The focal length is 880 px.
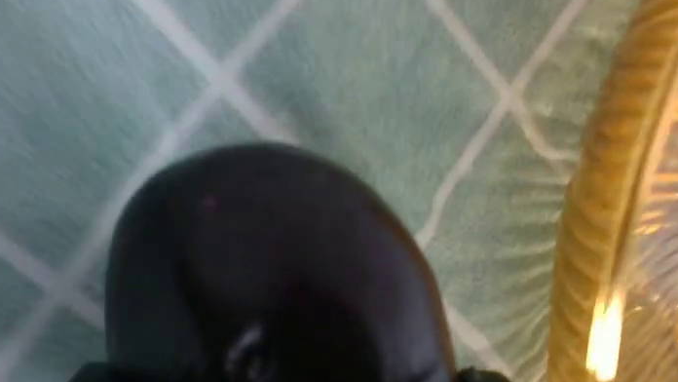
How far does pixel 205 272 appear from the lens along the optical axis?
0.308 ft

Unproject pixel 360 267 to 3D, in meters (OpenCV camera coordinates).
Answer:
(0.002, 0.009, 0.098)

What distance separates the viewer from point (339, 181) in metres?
0.106

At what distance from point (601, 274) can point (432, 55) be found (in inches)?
1.98

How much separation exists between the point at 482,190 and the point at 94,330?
0.083m

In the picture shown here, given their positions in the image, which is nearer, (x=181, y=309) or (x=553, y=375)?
(x=181, y=309)

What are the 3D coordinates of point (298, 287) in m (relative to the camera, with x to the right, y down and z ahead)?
(-0.004, 0.010, 0.094)

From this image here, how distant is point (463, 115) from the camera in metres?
0.174

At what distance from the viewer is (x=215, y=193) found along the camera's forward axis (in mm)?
98

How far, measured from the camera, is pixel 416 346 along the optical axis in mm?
101

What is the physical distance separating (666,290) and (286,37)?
12.2cm

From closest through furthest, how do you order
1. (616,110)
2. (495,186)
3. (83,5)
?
1. (83,5)
2. (616,110)
3. (495,186)

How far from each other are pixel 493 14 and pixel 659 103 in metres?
0.042

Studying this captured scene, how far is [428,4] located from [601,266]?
0.184ft

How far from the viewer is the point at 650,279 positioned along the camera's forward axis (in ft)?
0.698

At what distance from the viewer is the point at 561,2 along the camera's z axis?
18.5 cm

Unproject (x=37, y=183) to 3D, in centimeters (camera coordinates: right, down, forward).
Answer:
(-4.5, -0.1, 12.7)

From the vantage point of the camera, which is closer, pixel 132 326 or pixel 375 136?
pixel 132 326

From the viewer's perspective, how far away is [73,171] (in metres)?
0.130

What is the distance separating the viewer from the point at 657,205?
0.210m

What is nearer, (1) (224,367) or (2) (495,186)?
(1) (224,367)

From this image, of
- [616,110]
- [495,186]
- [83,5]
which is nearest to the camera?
[83,5]
